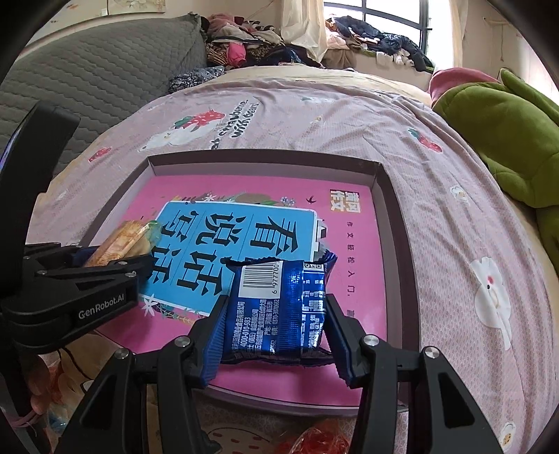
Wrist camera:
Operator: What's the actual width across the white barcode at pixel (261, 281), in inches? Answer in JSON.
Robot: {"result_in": 0.8}
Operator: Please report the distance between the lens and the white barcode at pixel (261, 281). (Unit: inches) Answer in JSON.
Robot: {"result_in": 4.2}
